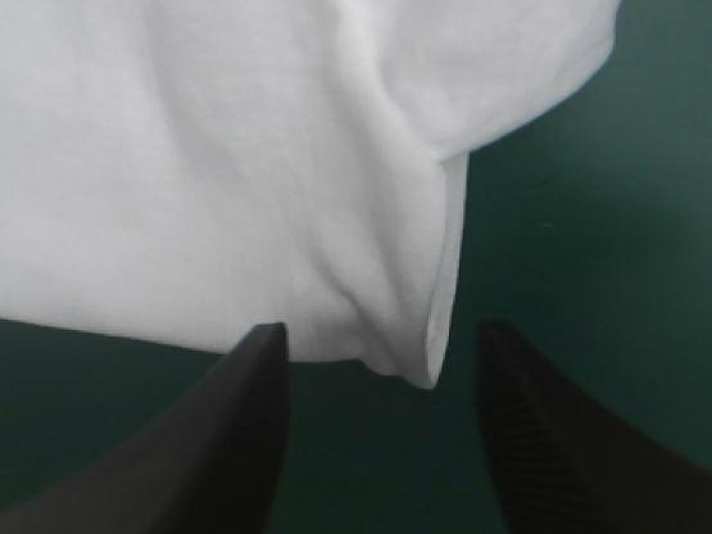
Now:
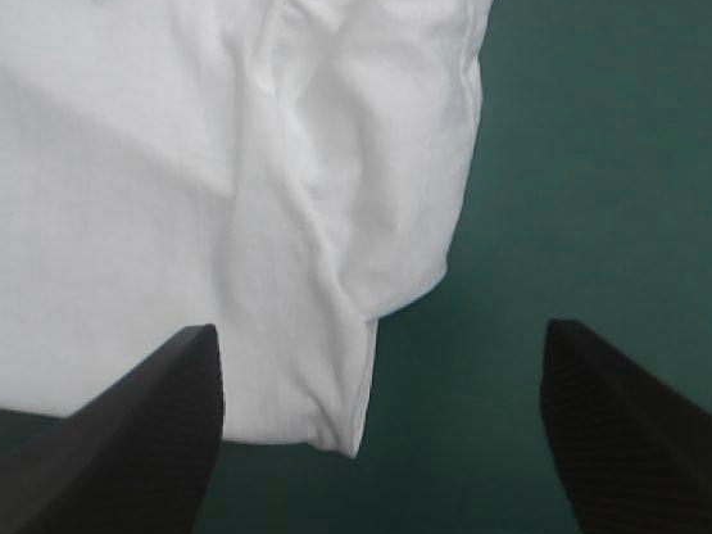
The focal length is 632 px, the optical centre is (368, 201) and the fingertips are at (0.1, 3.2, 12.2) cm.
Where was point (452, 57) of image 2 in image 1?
out of view
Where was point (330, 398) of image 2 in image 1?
[379, 302]
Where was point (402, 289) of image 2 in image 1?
[518, 91]
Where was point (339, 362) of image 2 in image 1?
[390, 239]
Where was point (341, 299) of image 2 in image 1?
[391, 123]
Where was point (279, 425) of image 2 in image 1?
[297, 337]
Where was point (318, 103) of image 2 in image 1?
out of view
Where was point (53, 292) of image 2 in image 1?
out of view
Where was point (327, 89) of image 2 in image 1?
out of view
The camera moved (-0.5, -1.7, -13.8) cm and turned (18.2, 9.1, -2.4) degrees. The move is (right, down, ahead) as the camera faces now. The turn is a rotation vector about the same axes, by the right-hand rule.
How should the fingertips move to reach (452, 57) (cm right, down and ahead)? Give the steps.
In image 1: out of view, so can't triangulate
Estimated depth ~ 28.0 cm
Right of the camera = (x - centre x) * depth / focal length = (452 - 368) * 28.0 / 632 = 3.7 cm
Down from the camera = (y - centre y) * depth / focal length = (57 - 201) * 28.0 / 632 = -6.4 cm
Offset = (right, down, depth) - fingertips = (3.7, -6.4, 28.0) - (0.1, 3.2, 12.2) = (3.6, -9.6, 15.8) cm
If I closed now, would that point be between the fingertips? no
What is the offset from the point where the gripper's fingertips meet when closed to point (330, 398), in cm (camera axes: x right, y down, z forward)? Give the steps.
In image 1: (379, 302)
Lens distortion: small
With the camera's turn undone = (379, 302) rotated by (-18.2, -9.1, 2.4) degrees = (263, 528)
Shift in y = 528 - 398 = 130 px
Pixels from centre = 528 - 201 = 327 px
Depth = (focal length * move down - pixels from centre * move ahead) / shift = (632 * (-1.7) - 327 * (-13.8)) / 130 = (-1074.4 - (-4512.6)) / 130 = 3438.2 / 130 = 26.4 cm
Right of the camera = (x - centre x) * depth / focal length = (330 - 368) * 26.4 / 632 = -1.6 cm
Down from the camera = (y - centre y) * depth / focal length = (398 - 201) * 26.4 / 632 = 8.2 cm
Offset = (right, down, depth) - fingertips = (-1.6, 8.2, 26.4) - (0.1, 3.2, 12.2) = (-1.7, 5.0, 14.2) cm
If I closed now, would that point be between the fingertips? no
